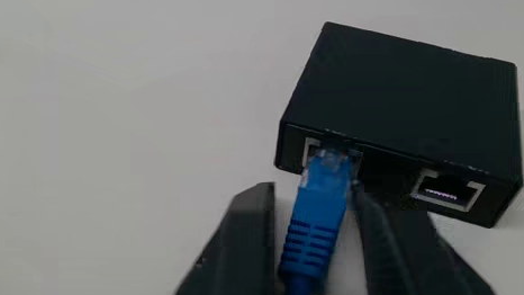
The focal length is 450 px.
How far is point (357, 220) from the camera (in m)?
0.098
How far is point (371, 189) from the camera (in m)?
0.108
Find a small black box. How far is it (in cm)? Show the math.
Location: (425, 114)
Edge pixels: (293, 94), (520, 150)
Size in the image = √((520 - 293)² + (150 - 94)²) = 234 px
Actual size ≈ 6.0 cm
Distance from the camera = focal length · actual size / size in the image = 450 · 6.0 / 234 = 11.5 cm
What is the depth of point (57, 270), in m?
0.101
